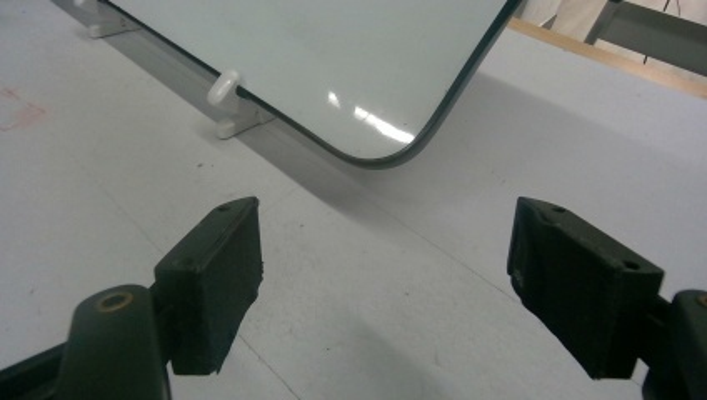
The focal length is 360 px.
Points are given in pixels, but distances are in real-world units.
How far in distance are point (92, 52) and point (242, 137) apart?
0.156 meters

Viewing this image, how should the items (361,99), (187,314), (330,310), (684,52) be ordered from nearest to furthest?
(187,314)
(330,310)
(361,99)
(684,52)

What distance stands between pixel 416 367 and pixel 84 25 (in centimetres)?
35.7

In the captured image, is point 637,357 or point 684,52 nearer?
point 637,357

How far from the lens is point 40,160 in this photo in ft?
0.633

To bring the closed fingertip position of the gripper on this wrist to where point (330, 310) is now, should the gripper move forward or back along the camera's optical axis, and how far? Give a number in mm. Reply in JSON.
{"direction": "forward", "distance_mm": 40}

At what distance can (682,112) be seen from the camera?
0.301 metres

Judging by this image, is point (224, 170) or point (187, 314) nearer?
point (187, 314)

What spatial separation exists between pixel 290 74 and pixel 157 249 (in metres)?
0.109

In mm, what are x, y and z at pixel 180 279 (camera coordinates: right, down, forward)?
(-31, 14, 66)

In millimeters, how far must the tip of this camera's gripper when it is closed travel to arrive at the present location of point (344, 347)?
61

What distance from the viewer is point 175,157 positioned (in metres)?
0.204

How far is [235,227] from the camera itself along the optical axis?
0.271 ft

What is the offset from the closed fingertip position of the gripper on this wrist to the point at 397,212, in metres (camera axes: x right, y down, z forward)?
(0.015, 0.000, 0.080)

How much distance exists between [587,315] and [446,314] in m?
0.088

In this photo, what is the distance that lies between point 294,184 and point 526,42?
0.982ft

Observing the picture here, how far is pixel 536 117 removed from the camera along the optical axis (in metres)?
0.271

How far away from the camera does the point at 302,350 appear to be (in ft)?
0.460

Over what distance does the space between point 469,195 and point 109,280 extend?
7.14 inches

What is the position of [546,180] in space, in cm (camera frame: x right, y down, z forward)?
(11.9, -1.2, 22.3)

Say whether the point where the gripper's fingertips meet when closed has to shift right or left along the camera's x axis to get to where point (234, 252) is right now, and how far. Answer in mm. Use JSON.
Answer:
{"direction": "left", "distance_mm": 36}

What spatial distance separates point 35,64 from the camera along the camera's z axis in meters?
0.252

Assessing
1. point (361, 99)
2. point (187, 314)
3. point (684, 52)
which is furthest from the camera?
point (684, 52)

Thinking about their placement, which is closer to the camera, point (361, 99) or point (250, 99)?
point (361, 99)

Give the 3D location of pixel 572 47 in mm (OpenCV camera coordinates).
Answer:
(243, -168, 397)

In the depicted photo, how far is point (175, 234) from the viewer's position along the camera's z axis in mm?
170

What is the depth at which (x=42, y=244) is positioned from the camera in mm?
161
